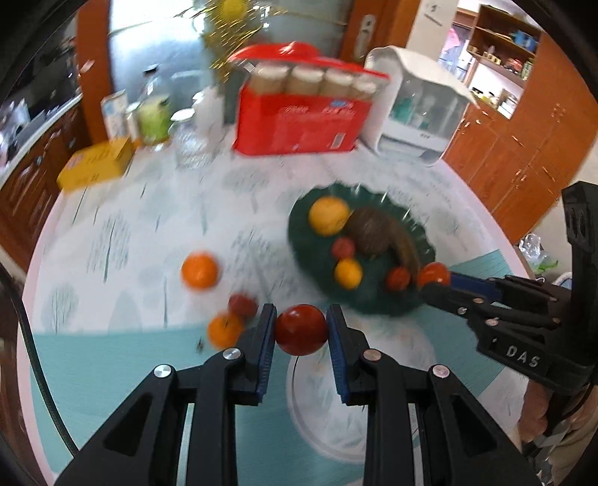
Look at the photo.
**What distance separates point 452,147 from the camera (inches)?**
62.8 in.

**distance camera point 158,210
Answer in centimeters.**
About 31.8 cm.

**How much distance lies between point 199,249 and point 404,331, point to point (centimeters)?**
Just about 29.9 cm.

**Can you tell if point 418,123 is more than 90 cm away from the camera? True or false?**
False

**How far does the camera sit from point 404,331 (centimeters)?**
Roughly 27.3 cm.

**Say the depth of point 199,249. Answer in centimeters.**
29.2 cm or so.

